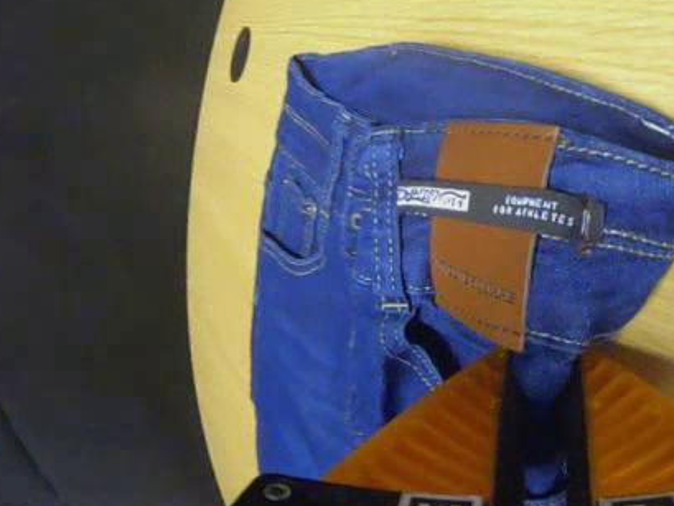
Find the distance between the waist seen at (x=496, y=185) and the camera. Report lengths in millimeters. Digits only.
128
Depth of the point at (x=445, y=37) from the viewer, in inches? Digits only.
7.8
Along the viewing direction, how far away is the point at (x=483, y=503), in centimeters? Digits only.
7.6
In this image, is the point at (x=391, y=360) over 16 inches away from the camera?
no
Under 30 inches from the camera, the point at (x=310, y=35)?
yes
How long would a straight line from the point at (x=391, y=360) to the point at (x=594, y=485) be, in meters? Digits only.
0.117
